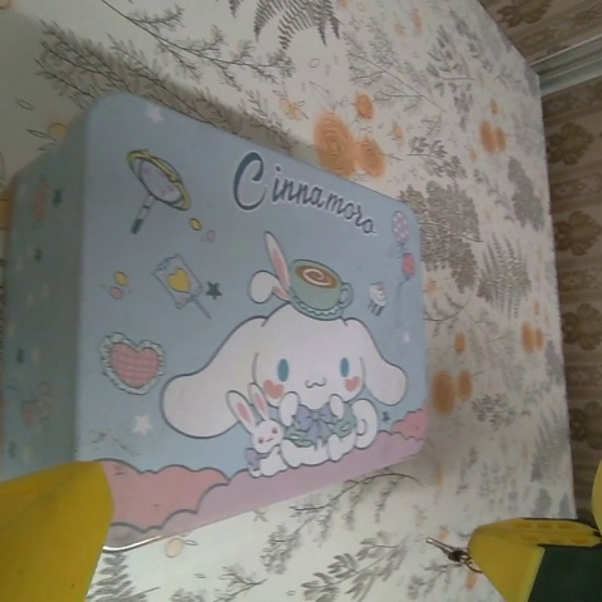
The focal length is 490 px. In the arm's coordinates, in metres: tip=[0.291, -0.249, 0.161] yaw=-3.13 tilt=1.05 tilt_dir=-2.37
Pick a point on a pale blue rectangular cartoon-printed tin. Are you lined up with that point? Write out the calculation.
Pale blue rectangular cartoon-printed tin: pixel (215, 335)
Going straight down, the gripper lands at: (155, 456)
Offset right in the image ≈ 0.017 m
Offset up in the image ≈ 0.036 m
Image right, in the arm's axes = (cos(yaw), sin(yaw)) = (cos(-3.13), sin(-3.13)) = (-1.000, -0.012)
Image up, in the arm's axes = (-sin(yaw), cos(yaw)) = (0.012, -1.000)
Move = offset right * image right + offset up * image up = 0.017 * (-1.000, -0.012) + 0.036 * (0.012, -1.000) = (-0.017, -0.036) m
Goal = tip + move = (0.291, -0.249) + (-0.017, -0.036) = (0.274, -0.285) m
Distance to move = sqrt((-0.017)^2 + (-0.036)^2) = 0.040 m
Lined up (within 0.02 m)? 0.040 >= 0.02, so no
